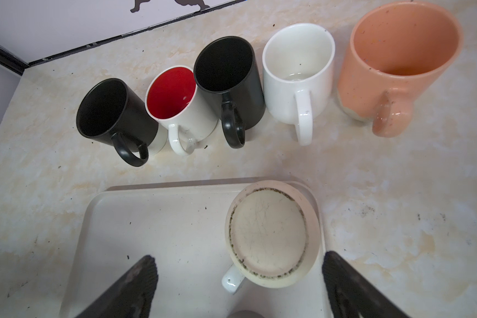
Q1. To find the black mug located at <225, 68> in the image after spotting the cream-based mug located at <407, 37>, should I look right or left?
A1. left

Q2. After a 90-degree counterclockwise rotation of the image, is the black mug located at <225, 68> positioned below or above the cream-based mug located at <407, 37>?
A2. below

